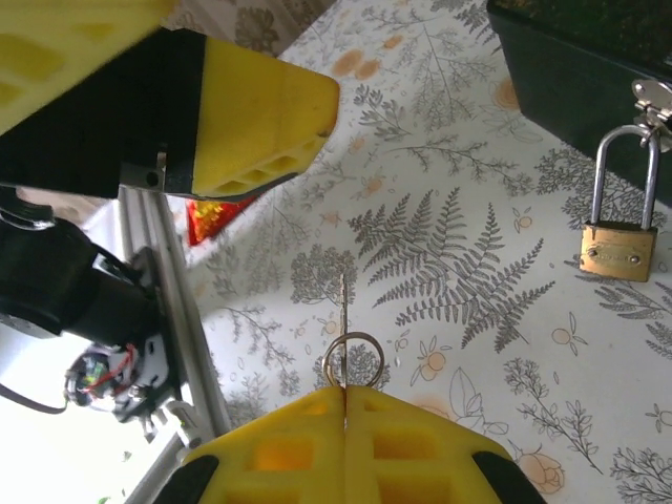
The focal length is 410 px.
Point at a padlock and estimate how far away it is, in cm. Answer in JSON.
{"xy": [616, 249], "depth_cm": 19.4}
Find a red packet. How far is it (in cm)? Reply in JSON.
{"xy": [208, 217], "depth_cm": 42.3}
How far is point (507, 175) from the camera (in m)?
0.271
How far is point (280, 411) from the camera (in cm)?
7.8
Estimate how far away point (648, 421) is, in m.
0.174
